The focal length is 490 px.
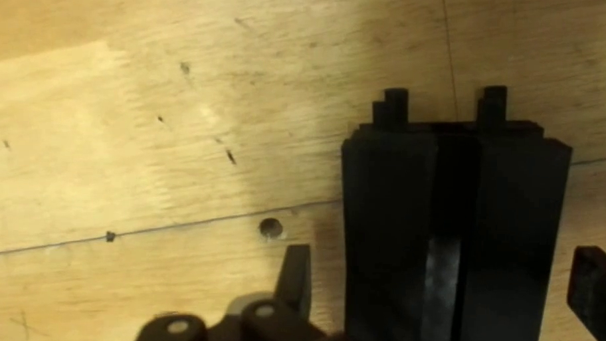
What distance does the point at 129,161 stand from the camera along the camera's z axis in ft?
0.677

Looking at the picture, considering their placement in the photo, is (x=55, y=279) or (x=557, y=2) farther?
(x=55, y=279)

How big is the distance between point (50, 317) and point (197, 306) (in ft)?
0.231

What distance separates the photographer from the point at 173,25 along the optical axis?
0.188m

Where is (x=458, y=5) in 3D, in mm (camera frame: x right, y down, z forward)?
(54, -58, 169)

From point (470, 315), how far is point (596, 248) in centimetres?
4.5

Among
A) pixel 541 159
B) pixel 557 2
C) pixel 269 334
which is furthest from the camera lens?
pixel 557 2

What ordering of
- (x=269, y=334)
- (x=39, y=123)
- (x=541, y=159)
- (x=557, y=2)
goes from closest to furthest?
1. (x=269, y=334)
2. (x=541, y=159)
3. (x=557, y=2)
4. (x=39, y=123)

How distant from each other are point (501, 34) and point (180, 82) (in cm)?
12.0

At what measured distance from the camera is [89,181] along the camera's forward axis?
21.2 centimetres

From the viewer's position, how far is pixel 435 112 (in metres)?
0.181

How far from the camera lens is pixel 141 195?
210mm

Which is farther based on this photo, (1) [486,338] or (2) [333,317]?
(2) [333,317]

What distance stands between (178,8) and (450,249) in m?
0.130

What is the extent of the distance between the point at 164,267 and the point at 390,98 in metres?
0.122

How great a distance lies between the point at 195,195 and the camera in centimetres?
20.6

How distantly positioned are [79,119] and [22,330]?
4.29 inches

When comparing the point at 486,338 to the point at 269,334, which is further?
the point at 486,338

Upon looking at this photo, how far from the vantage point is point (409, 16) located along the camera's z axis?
0.568ft

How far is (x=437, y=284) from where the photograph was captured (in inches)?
6.16

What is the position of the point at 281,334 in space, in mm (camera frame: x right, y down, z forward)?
(-5, 36, 105)

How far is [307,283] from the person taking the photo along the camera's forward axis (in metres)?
0.139

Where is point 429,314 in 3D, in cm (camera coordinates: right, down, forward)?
(4.2, 4.8, 15.8)
